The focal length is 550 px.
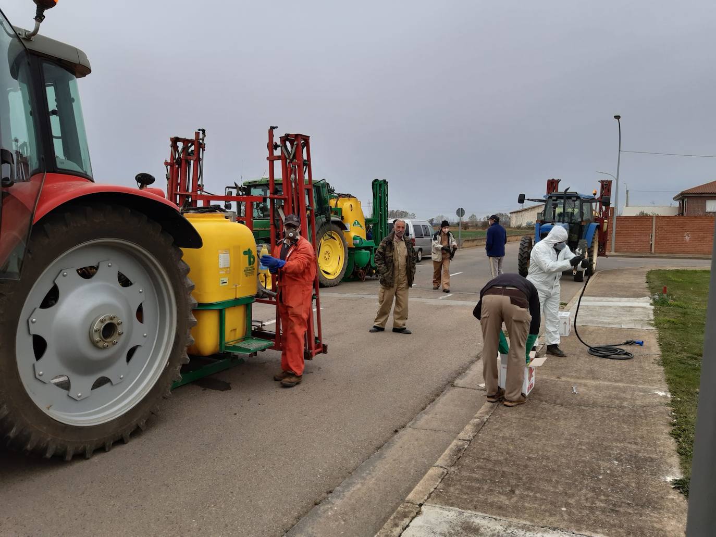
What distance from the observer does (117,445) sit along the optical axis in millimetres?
4086

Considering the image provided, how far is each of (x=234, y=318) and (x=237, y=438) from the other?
4.44 ft

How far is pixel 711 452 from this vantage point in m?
1.58

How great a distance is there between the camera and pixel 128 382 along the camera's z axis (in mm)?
4148

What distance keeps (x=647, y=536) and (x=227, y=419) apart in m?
3.27

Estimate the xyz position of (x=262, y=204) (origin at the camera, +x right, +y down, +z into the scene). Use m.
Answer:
(-2.38, -1.59, 13.70)

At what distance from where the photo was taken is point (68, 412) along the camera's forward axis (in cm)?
369

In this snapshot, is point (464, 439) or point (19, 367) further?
point (464, 439)

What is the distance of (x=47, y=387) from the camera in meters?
3.56

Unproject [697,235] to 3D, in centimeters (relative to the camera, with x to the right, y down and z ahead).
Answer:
(2025, -196, 3259)

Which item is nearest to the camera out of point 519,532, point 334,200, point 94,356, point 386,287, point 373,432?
point 519,532

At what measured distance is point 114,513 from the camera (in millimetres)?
3227

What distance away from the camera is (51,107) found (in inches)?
148

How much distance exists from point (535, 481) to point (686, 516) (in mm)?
837

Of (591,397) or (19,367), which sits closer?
(19,367)

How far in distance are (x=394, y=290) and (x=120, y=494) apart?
591cm

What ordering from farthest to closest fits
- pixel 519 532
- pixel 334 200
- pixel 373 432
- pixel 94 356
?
pixel 334 200 > pixel 373 432 > pixel 94 356 > pixel 519 532

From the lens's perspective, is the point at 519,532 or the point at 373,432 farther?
the point at 373,432

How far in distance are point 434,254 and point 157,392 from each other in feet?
34.4

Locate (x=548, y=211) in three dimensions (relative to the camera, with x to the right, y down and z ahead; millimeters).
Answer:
(6025, -1792, 17234)

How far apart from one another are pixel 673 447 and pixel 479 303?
2.02 meters

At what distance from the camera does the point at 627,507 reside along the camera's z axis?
3.21 metres

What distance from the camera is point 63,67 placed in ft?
12.9
